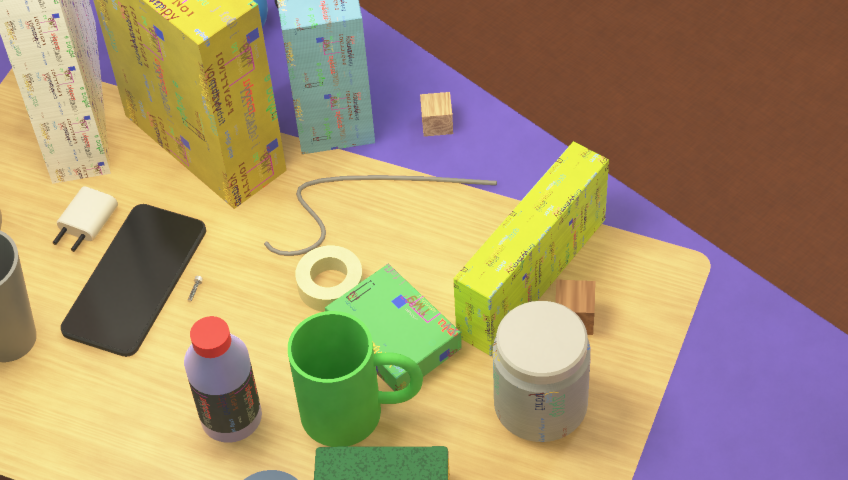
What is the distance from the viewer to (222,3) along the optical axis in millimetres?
1388

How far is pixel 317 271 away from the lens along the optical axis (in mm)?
1480

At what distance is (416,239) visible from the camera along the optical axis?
1.502 meters

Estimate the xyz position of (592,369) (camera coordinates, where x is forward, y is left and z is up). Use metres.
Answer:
(1.413, -0.139, -0.107)

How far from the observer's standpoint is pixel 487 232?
4.932 feet

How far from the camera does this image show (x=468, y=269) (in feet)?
4.514

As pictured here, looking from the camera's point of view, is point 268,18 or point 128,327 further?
point 268,18

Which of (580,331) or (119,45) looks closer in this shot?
(580,331)

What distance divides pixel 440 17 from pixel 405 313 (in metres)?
1.244

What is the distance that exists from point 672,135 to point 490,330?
3.644 feet

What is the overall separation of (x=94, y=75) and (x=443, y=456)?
514mm

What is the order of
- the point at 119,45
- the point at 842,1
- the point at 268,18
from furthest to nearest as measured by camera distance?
the point at 842,1
the point at 268,18
the point at 119,45

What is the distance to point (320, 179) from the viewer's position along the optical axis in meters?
1.542

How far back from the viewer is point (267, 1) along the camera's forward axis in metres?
1.689

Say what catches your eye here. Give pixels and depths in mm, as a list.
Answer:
- box (199, 87): 1416 mm

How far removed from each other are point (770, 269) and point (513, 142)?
0.830 metres

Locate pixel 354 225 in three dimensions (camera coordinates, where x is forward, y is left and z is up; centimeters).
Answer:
(151.5, 6.1, 1.3)

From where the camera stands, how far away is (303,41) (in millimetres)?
1451
